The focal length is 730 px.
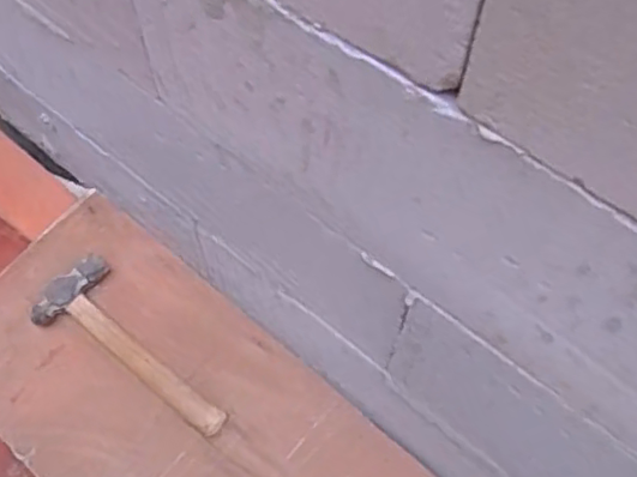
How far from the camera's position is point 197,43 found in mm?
497

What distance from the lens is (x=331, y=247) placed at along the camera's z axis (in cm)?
72.4

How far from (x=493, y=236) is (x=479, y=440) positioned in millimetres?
320

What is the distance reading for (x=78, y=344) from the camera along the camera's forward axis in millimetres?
934

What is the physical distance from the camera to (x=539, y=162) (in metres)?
0.346

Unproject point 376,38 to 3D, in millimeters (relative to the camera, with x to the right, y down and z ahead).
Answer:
(28, -98, 362)

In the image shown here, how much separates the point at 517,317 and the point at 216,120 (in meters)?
0.275

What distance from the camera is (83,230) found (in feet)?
3.253

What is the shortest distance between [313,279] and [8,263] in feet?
1.637

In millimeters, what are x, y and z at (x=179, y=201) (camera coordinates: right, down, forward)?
(-155, -41, 808)

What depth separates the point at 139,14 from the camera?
0.517 m

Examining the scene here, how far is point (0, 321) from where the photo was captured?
96.1 centimetres

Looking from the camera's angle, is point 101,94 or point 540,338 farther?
point 101,94

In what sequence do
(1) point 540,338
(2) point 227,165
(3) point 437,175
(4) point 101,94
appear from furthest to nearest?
1. (4) point 101,94
2. (2) point 227,165
3. (1) point 540,338
4. (3) point 437,175

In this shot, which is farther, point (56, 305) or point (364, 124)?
point (56, 305)

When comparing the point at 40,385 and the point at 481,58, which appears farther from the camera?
the point at 40,385

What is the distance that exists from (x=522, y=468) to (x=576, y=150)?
1.363 ft

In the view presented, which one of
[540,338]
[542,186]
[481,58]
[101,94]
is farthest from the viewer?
[101,94]

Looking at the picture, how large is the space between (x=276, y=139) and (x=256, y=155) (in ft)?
0.156

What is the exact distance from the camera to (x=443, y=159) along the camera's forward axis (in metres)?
0.398

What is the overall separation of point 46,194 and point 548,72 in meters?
0.927

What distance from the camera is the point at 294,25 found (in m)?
0.396

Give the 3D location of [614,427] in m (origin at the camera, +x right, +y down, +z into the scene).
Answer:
(0.193, 0.123, 0.488)
